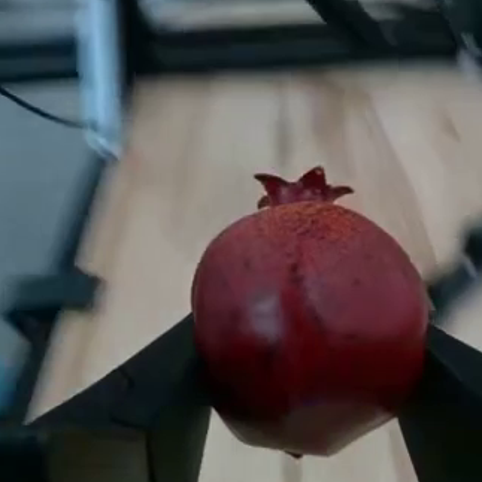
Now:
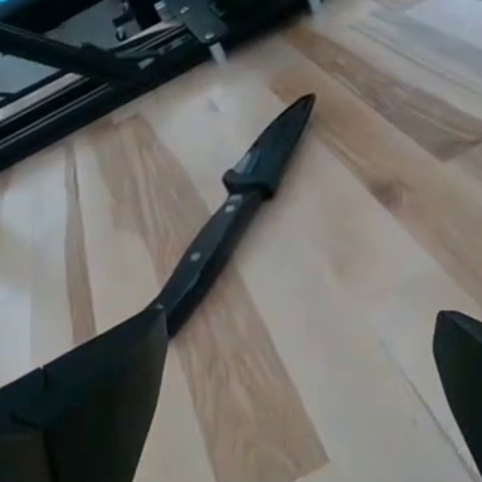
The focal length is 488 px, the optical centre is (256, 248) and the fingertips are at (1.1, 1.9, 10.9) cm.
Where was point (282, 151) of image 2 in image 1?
out of view
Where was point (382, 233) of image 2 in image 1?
out of view
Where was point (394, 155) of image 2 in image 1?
out of view
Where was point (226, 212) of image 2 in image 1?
[467, 273]
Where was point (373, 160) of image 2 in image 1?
out of view
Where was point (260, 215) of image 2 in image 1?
out of view
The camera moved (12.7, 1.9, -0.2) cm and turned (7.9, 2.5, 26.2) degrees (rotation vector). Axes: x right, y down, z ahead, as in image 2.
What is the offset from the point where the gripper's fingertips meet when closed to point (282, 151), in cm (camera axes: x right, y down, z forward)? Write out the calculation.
In image 1: out of view, so can't triangulate
Estimated depth ~ 30.9 cm
Right of the camera = (x - centre x) * depth / focal length = (282 - 256) * 30.9 / 488 = 1.6 cm
Down from the camera = (y - centre y) * depth / focal length = (151 - 248) * 30.9 / 488 = -6.1 cm
From the fingertips = (right, down, depth) - fingertips = (1.6, -6.1, 30.9) - (1.1, 1.9, 10.9) = (0.5, -8.0, 20.0) cm
Between the fingers? no
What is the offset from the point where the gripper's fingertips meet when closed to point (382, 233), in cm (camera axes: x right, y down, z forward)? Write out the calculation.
In image 1: out of view, so can't triangulate
Estimated depth ~ 25.2 cm
Right of the camera = (x - centre x) * depth / focal length = (382 - 256) * 25.2 / 488 = 6.5 cm
Down from the camera = (y - centre y) * depth / focal length = (233 - 248) * 25.2 / 488 = -0.8 cm
From the fingertips = (right, down, depth) - fingertips = (6.5, -0.8, 25.2) - (1.1, 1.9, 10.9) = (5.4, -2.7, 14.3) cm
Between the fingers? no
